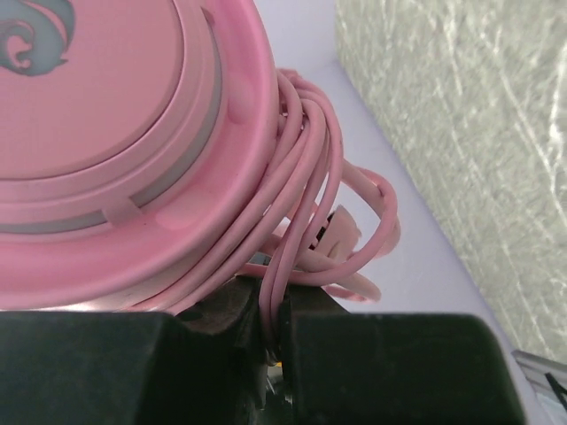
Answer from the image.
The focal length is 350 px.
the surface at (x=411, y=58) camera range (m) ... 0.486
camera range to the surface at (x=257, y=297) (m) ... 0.092
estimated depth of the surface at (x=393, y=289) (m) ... 0.685
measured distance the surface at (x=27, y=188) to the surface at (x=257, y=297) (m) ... 0.067
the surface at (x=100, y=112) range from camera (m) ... 0.097
